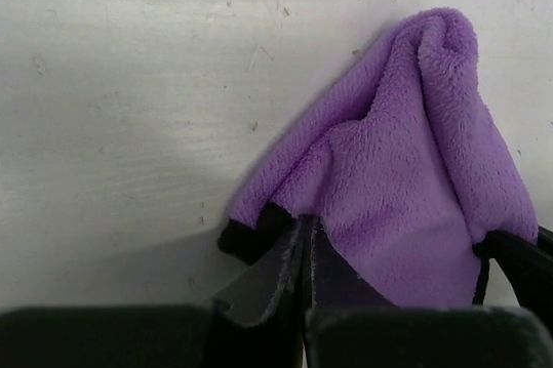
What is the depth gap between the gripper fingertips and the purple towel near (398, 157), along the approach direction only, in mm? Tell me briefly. 22 millimeters in the pointing direction.
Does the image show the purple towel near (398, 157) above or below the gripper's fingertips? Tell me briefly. In the image, the purple towel near (398, 157) is above the gripper's fingertips.
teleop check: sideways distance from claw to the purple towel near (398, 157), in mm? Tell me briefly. Something like 35 millimeters to the right.
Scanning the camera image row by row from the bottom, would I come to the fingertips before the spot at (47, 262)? No.
